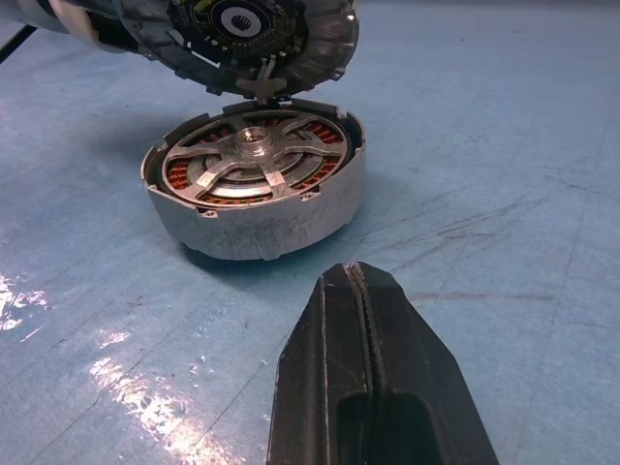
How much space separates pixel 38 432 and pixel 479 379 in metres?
0.137

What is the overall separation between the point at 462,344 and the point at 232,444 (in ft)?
0.256

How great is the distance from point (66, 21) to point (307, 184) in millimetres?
174

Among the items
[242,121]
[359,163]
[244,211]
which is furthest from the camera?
[242,121]

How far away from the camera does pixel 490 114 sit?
236 millimetres

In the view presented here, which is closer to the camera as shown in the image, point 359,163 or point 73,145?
point 359,163

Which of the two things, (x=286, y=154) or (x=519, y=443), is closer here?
(x=519, y=443)

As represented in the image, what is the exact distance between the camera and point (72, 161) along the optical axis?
0.251 meters

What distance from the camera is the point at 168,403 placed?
0.397ft

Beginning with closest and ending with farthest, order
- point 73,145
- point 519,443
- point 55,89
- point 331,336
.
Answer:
1. point 331,336
2. point 519,443
3. point 73,145
4. point 55,89

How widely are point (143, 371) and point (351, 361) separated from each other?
0.094 metres

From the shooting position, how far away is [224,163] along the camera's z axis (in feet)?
0.540

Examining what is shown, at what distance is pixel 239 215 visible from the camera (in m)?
0.134

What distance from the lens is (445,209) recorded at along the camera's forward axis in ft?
0.574

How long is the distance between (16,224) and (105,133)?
0.101 m

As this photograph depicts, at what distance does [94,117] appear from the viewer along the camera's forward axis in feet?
0.989

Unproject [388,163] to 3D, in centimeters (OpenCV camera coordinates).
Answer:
(4.6, -3.8, 20.9)

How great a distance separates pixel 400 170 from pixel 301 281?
0.088 meters

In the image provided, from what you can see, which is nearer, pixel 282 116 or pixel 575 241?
pixel 575 241

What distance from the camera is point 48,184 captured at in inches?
9.08

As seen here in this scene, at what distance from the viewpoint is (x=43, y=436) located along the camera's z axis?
118 millimetres

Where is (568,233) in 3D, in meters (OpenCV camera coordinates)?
(0.108, 0.000, 0.156)

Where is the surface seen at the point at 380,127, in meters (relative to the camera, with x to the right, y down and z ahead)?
(0.048, -0.066, 0.241)
